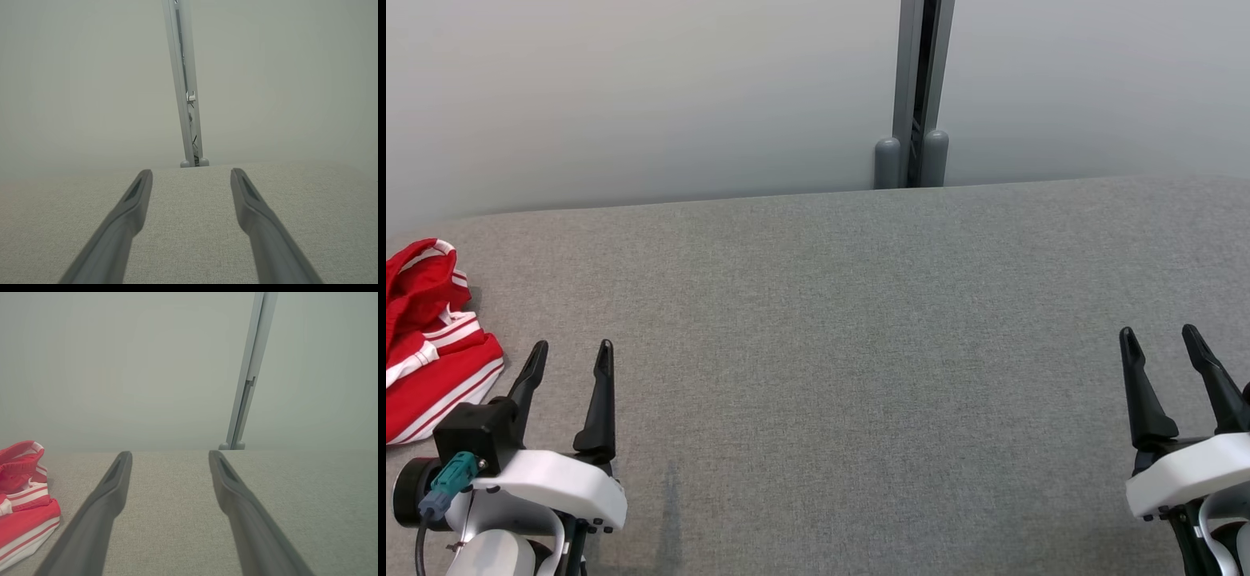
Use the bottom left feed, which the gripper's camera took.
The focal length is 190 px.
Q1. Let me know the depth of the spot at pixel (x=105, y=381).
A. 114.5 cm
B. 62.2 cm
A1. B

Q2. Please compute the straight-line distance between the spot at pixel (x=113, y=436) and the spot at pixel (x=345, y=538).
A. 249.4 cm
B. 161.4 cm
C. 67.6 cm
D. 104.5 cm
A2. C

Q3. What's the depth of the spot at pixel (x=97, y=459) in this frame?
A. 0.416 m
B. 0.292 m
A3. A

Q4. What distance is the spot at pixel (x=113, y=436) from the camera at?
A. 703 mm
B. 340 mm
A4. A

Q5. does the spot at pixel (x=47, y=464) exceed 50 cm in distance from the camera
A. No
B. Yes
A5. A

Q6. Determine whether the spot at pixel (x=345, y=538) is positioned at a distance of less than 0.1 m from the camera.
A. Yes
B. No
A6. B

